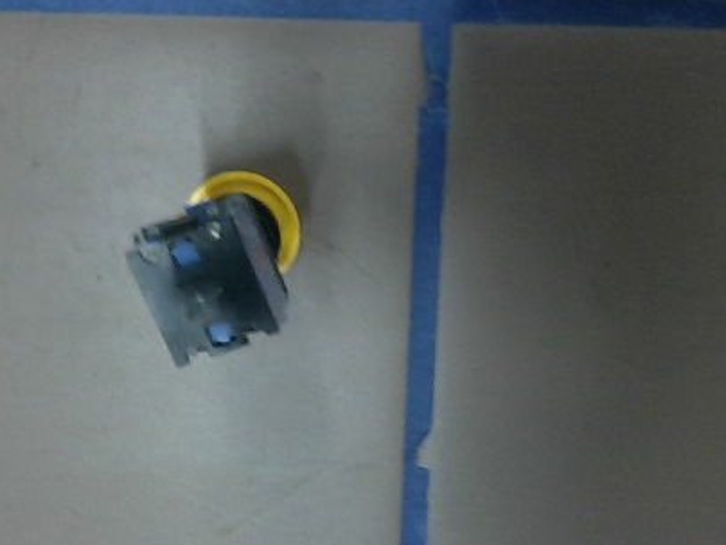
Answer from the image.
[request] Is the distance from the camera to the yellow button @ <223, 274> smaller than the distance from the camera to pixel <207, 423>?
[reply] Yes.
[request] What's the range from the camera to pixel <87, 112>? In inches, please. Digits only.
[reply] 10.7
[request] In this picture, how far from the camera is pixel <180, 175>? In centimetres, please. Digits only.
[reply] 27.7
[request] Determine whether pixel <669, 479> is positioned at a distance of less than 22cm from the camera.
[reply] No.
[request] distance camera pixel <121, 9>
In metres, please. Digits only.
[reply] 0.263
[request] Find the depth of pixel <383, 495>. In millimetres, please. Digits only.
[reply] 310
